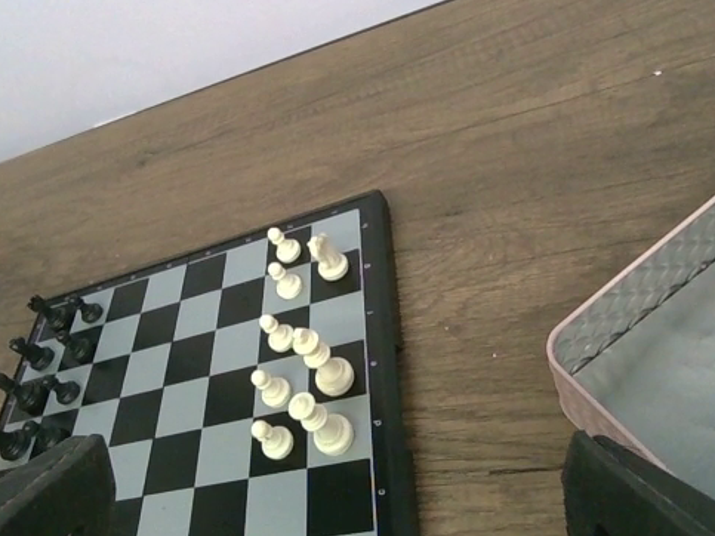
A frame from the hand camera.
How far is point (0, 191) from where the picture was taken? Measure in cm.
Estimated at 63.7 cm.
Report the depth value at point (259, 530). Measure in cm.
Looks like 26.1 cm.
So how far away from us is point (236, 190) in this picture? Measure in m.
It's roughly 0.455 m from the lens.
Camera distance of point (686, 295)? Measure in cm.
Roughly 26.6 cm from the viewpoint.
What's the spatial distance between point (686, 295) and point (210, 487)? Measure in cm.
Close to 24.2 cm.
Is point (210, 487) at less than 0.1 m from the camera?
No.
